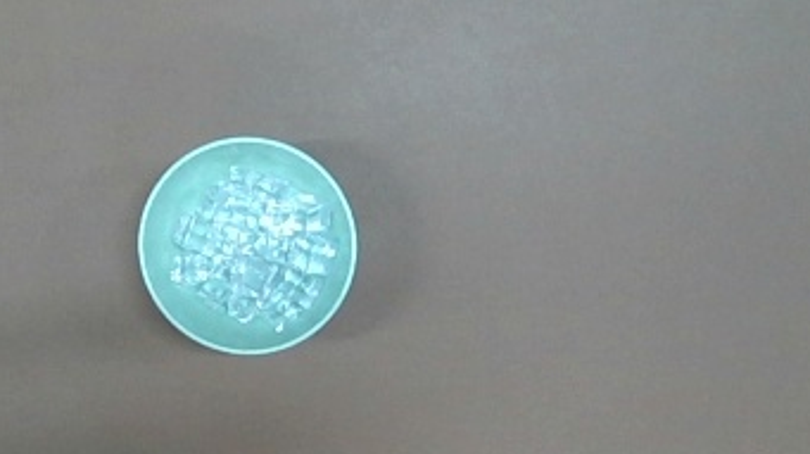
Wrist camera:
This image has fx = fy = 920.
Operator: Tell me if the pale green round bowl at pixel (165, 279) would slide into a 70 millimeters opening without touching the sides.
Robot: No.
